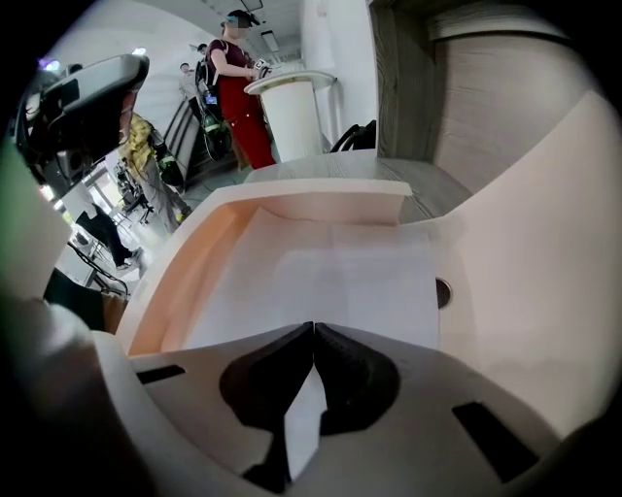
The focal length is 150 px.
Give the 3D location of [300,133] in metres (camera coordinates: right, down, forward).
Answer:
(-0.085, -0.701, 0.748)

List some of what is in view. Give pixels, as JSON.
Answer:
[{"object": "open beige folder", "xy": [525, 253]}]

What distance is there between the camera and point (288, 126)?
70.9cm

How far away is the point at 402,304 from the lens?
0.343 ft

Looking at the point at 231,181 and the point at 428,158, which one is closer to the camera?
the point at 428,158

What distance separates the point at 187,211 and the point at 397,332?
2.734m

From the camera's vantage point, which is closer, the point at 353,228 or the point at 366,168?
the point at 353,228

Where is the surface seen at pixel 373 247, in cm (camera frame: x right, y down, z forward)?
(5.8, -0.2, 14.0)

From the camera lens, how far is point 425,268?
0.384 feet

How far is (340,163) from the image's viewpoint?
30.1cm

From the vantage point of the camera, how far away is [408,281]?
0.375 feet

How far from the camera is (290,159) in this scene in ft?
2.880

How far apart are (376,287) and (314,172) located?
26.8 cm

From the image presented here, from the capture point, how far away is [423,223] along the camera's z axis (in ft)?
0.475

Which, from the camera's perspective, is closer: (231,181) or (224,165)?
(231,181)

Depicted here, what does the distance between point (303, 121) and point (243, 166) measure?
187.1 cm

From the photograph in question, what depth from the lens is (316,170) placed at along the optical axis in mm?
295

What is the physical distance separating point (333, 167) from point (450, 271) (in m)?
0.285
